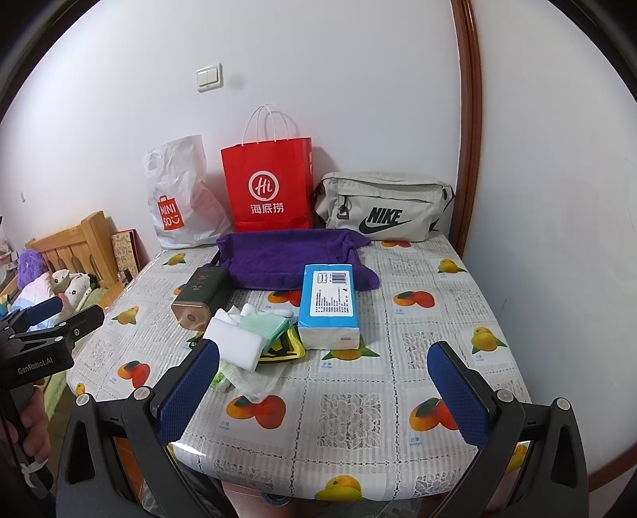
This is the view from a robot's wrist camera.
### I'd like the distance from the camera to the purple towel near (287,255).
60.4 centimetres

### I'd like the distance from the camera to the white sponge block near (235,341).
29.9 centimetres

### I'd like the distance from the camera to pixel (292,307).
45.6 centimetres

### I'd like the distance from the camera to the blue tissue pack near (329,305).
37.4 centimetres

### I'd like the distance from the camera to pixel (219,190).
74.2 centimetres

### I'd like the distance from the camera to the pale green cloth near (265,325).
35.8 centimetres

